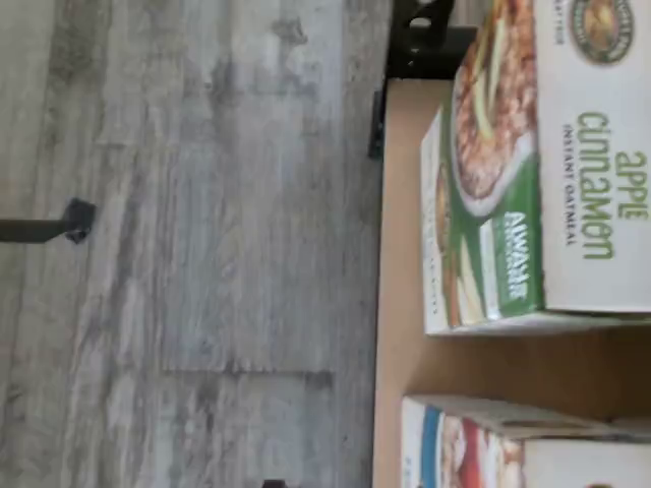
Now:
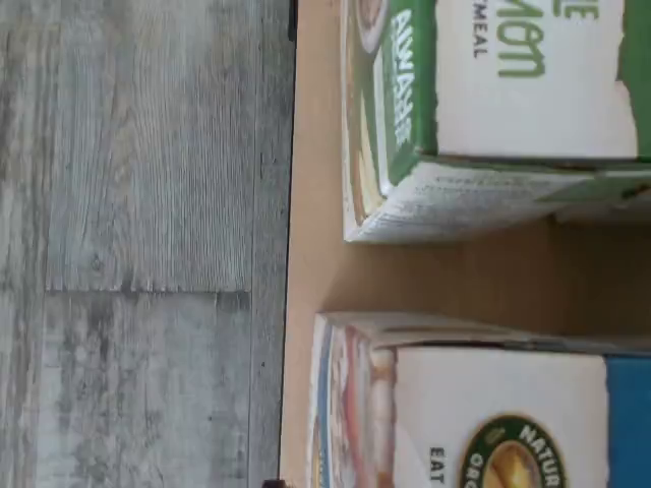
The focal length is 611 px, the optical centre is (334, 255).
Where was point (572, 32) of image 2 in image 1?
[631, 228]
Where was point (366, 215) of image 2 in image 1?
[463, 324]
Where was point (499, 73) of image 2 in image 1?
[584, 256]
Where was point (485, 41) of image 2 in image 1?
[574, 235]
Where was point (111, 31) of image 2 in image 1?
[220, 153]
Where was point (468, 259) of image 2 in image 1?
[531, 351]
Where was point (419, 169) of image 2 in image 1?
[529, 315]
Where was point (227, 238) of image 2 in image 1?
[315, 326]
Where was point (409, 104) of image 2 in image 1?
[525, 274]
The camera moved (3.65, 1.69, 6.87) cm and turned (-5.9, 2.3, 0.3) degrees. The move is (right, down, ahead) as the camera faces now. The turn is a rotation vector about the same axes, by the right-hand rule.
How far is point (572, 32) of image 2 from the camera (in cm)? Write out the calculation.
In image 1: (631, 228)
Lens distortion: small
With the camera's turn undone = (631, 228) rotated by (5.9, -2.3, -0.3) degrees = (604, 164)
Parallax in y = 164 - 32 = 132 px
Pixels from centre = 164 - 255 = -91 px
Depth = (focal length * move down - pixels from centre * move ahead) / parallax = (611 * 1.69 - (-91) * 6.87) / 132 = (1032.59 - (-625.17)) / 132 = 1657.76 / 132 = 12.6 cm
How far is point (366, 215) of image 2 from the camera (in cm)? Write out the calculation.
In image 1: (463, 324)
Lens distortion: small
With the camera's turn undone = (463, 324) rotated by (5.9, -2.3, -0.3) degrees = (437, 260)
Parallax in x = 437 - 366 = 71 px
Pixels from centre = 437 - 334 = 103 px
Depth = (focal length * move right - pixels from centre * move ahead) / parallax = (611 * 3.65 - 103 * 6.87) / 71 = (2230.15 - 707.61) / 71 = 1522.54 / 71 = 21.4 cm
